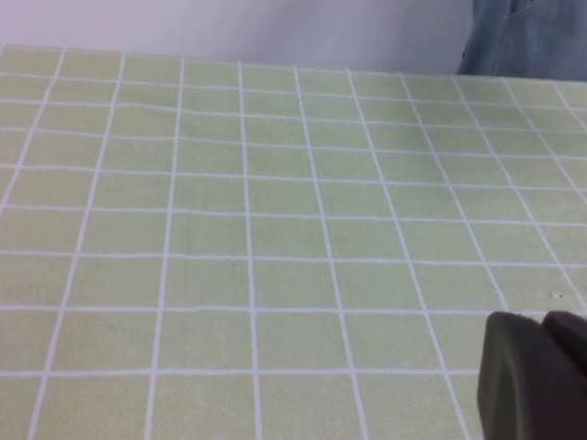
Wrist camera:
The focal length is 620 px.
Query: Tell me the distance from the viewpoint to the surface at (x=320, y=12).
Result: roughly 66.0 cm
Query: Tell me the distance from the viewpoint to the surface at (x=178, y=421).
Result: roughly 29.7 cm
Query: Tell me the distance from the viewpoint to the surface at (x=499, y=246).
Result: roughly 40.9 cm
Query: Tell me the distance from the viewpoint to the surface at (x=543, y=193).
Result: roughly 45.9 cm
